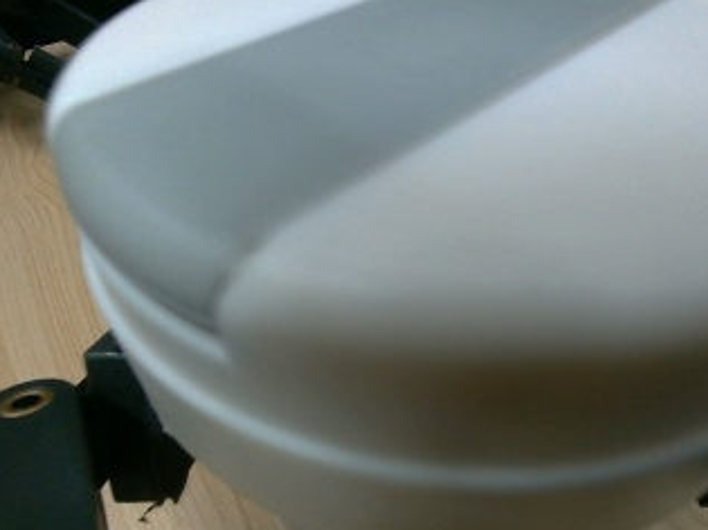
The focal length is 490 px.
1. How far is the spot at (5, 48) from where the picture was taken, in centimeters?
24.9 cm.
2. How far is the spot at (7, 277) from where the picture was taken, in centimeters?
20.0 cm.
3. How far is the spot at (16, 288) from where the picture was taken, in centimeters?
19.5 cm.
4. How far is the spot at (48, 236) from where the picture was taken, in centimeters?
21.6 cm.
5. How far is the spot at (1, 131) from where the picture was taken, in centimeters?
28.8 cm.
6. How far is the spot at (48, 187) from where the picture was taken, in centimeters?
24.4 cm.
